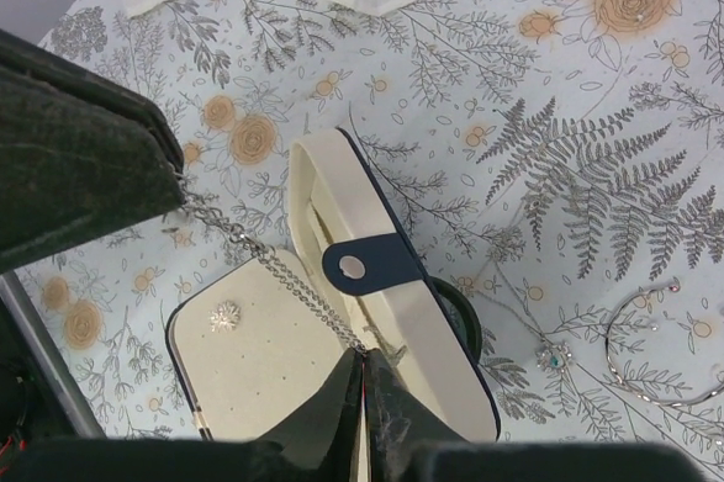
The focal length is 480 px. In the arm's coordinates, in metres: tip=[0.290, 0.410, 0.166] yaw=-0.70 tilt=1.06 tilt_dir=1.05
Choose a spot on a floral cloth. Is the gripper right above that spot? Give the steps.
Floral cloth: pixel (558, 146)
Spot straight below the gripper: (443, 369)
Error right in the image: about 0.074 m
Error up in the image: about 0.134 m
Image right, in the arm's axes = (cos(yaw), sin(yaw)) = (cos(-0.70), sin(-0.70)) = (0.765, -0.644)
Image up, in the arm's axes = (-sin(yaw), cos(yaw)) = (0.644, 0.765)
Move = error right * image right + error up * image up = 0.074 * (0.765, -0.644) + 0.134 * (0.644, 0.765) = (0.143, 0.055) m
Target = tip + move = (0.290, 0.410) + (0.143, 0.055) = (0.433, 0.465) m
Distance to move = sqrt(0.143^2 + 0.055^2) = 0.153 m
Lined up (within 0.02 m)? 0.153 >= 0.02, so no
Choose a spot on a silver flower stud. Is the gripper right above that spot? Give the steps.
Silver flower stud: pixel (223, 318)
Spot straight below the gripper: (443, 369)
Error right in the image: about -0.134 m
Error up in the image: about 0.031 m
Image right, in the arm's axes = (cos(yaw), sin(yaw)) = (cos(-0.70), sin(-0.70)) = (0.765, -0.644)
Image up, in the arm's axes = (-sin(yaw), cos(yaw)) = (0.644, 0.765)
Move = error right * image right + error up * image up = -0.134 * (0.765, -0.644) + 0.031 * (0.644, 0.765) = (-0.083, 0.110) m
Target = tip + move = (0.290, 0.410) + (-0.083, 0.110) = (0.207, 0.520) m
Distance to move = sqrt((-0.083)^2 + 0.110^2) = 0.138 m
Lined up (within 0.02 m)? 0.138 >= 0.02, so no
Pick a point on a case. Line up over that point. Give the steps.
Case: pixel (246, 374)
Spot straight below the gripper: (443, 369)
Error right in the image: about -0.116 m
Error up in the image: about -0.004 m
Image right, in the arm's axes = (cos(yaw), sin(yaw)) = (cos(-0.70), sin(-0.70)) = (0.765, -0.644)
Image up, in the arm's axes = (-sin(yaw), cos(yaw)) = (0.644, 0.765)
Move = error right * image right + error up * image up = -0.116 * (0.765, -0.644) + (-0.004) * (0.644, 0.765) = (-0.091, 0.072) m
Target = tip + move = (0.290, 0.410) + (-0.091, 0.072) = (0.199, 0.482) m
Distance to move = sqrt((-0.091)^2 + 0.072^2) = 0.116 m
Already lined up (within 0.02 m)? 0.116 >= 0.02, so no
